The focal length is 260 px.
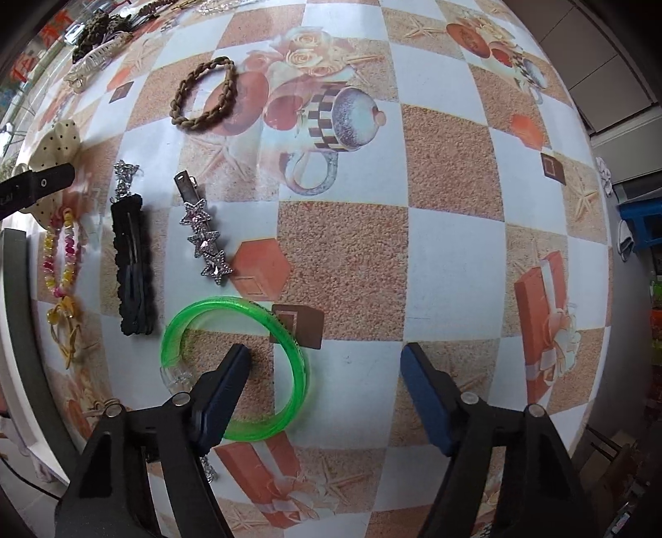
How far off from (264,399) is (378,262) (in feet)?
0.303

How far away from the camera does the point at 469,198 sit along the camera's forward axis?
11.8 cm

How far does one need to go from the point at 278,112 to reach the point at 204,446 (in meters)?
0.157

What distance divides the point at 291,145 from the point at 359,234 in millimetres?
60

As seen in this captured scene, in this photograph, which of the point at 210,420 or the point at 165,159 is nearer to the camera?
the point at 210,420

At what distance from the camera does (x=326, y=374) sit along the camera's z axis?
0.122m

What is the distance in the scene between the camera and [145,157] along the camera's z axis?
120 mm

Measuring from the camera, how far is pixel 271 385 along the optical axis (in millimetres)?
122

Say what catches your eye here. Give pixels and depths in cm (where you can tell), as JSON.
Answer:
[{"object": "green bangle", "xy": [248, 364]}, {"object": "yellow hair tie", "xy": [66, 327]}, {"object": "black hair clip", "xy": [133, 265], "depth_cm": 11.8}, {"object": "star clip", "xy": [203, 240], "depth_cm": 11.4}]

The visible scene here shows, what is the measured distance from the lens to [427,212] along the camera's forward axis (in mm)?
118

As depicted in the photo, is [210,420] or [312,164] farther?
[312,164]

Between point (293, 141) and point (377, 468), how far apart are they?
7.64 inches

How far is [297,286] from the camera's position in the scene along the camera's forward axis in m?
0.121

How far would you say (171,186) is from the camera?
120mm

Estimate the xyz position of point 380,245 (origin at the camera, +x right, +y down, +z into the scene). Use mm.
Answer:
(27, -18, 120)

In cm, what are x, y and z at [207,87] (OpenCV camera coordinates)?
(-7.8, -12.9, 11.8)

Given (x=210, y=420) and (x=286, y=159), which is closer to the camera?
(x=210, y=420)

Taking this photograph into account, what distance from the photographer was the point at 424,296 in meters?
0.120
